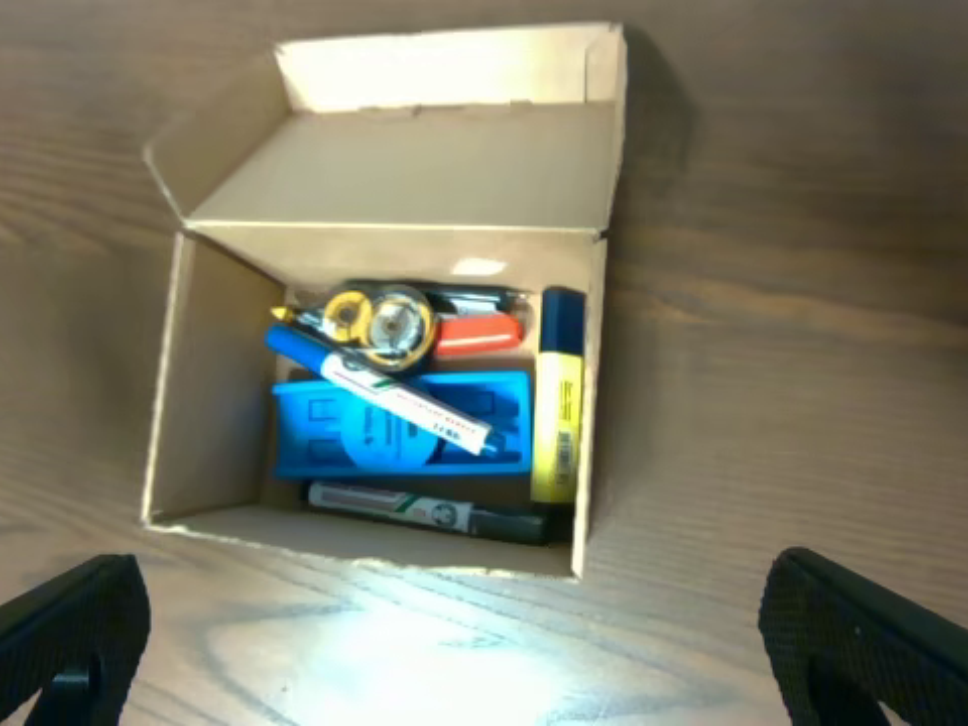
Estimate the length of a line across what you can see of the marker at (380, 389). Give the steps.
Actual size ≈ 13.7 cm
Edge pixels: (267, 333), (500, 448)
Size in pixels = √((500 − 267)² + (448 − 333)²) = 260 px
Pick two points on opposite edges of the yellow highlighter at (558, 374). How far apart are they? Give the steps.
Actual size ≈ 12.4 cm
Edge pixels: (553, 534), (562, 289)
Size in pixels = √((562 − 553)² + (534 − 289)²) = 245 px
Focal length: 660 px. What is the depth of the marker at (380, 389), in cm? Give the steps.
Depth = focal length × actual size ÷ size in pixels = 660 × 13.7 ÷ 260 = 34.8 cm
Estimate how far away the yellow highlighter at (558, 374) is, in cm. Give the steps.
Depth = focal length × actual size ÷ size in pixels = 660 × 12.4 ÷ 245 = 33.4 cm
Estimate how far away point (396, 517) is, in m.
0.33
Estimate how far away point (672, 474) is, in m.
0.33
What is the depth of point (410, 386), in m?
0.34
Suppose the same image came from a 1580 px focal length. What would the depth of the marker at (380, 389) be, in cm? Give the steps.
Depth = focal length × actual size ÷ size in pixels = 1580 × 13.7 ÷ 260 = 83.3 cm
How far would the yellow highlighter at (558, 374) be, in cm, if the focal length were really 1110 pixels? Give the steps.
Depth = focal length × actual size ÷ size in pixels = 1110 × 12.4 ÷ 245 = 56.2 cm
